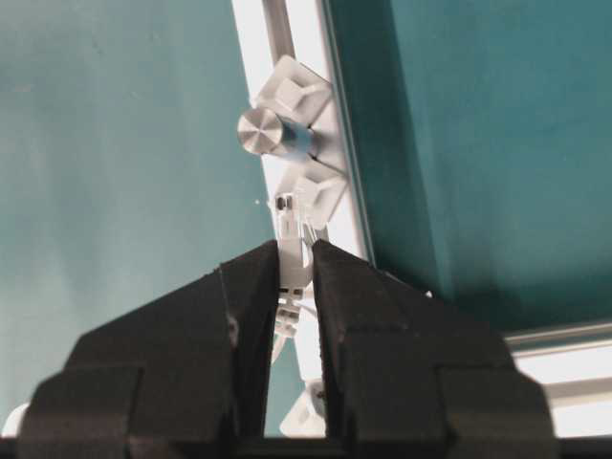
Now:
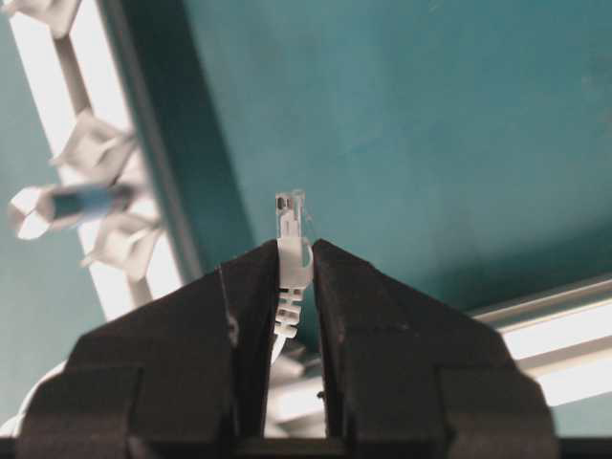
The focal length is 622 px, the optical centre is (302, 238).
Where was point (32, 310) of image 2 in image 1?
[190, 260]
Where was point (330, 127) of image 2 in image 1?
[519, 101]
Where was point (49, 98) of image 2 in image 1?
[248, 43]
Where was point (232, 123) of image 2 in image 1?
[416, 90]
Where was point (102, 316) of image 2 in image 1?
hidden
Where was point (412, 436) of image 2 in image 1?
on the gripper
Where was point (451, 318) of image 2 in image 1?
on the gripper
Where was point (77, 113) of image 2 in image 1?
[276, 60]
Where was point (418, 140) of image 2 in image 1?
out of view
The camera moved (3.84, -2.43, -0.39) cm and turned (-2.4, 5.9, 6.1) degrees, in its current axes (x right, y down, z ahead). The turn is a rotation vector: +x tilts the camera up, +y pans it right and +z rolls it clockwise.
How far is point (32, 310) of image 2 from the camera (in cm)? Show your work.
Match in image 1: (190, 260)
Lens distortion: small
Without the rotation = (190, 260) rotated by (2.4, -5.9, -6.1) degrees = (124, 250)
Disparity in x = 124 − 32 = 92 px
Pixels from centre = 124 − 302 = -178 px
Depth = (focal length × move right − pixels from centre × move ahead) / disparity = (622 × 3.84 − (-178) × (-0.39)) / 92 = (2388.48 − 69.42) / 92 = 2319.06 / 92 = 25.2 cm
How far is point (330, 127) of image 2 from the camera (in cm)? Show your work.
Match in image 1: (519, 101)
Lens distortion: small
Without the rotation = (519, 101) rotated by (2.4, -5.9, -6.1) degrees = (435, 59)
Disparity in x = 435 − 330 = 105 px
Pixels from centre = 435 − 302 = 133 px
Depth = (focal length × move right − pixels from centre × move ahead) / disparity = (622 × 3.84 − 133 × (-0.39)) / 105 = (2388.48 − (-51.87)) / 105 = 2440.35 / 105 = 23.2 cm
